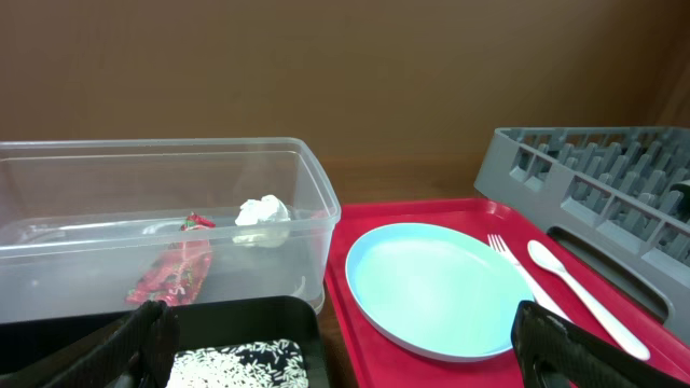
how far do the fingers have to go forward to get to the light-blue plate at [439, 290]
About 206 millimeters
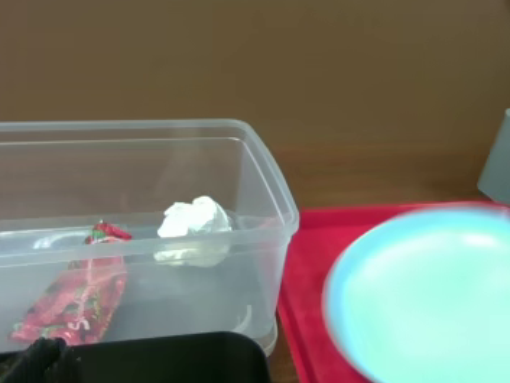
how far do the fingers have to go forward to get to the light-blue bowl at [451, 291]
About 248 millimeters
